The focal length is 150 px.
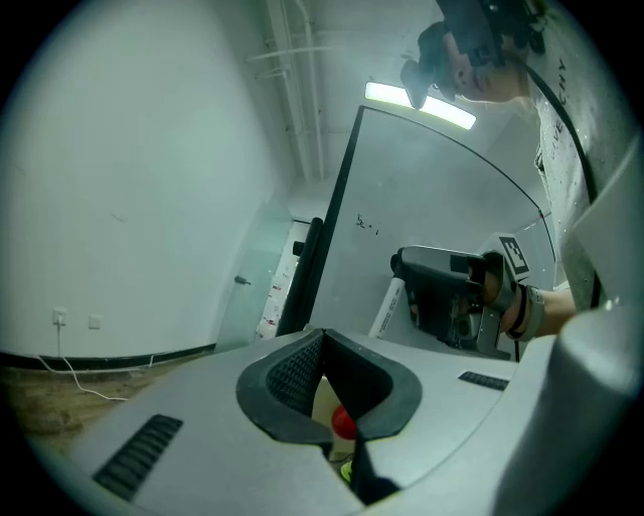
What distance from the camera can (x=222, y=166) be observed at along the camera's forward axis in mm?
1296

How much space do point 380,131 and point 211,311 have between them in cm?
226.2

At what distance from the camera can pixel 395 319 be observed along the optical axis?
22.1cm

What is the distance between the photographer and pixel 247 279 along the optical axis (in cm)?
210.2

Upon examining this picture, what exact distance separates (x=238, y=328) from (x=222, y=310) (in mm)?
476

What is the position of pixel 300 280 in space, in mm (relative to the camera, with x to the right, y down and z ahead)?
(-33, 36, 226)

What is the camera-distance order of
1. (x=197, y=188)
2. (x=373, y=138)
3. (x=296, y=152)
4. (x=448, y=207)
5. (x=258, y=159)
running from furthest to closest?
(x=296, y=152) → (x=258, y=159) → (x=197, y=188) → (x=373, y=138) → (x=448, y=207)

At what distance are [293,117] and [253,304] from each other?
299.7 cm

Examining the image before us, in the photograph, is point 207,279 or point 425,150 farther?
point 207,279

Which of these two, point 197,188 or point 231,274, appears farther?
point 231,274

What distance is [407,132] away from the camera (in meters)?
0.400

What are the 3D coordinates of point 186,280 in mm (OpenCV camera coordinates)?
(-1359, 237, 1218)

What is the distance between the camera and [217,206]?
1.405m

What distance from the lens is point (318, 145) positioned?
7.494 feet

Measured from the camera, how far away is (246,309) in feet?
7.130

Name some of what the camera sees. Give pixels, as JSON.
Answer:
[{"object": "barrel", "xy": [387, 307]}]

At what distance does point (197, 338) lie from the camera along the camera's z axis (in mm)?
1423

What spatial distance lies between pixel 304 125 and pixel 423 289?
9.480ft
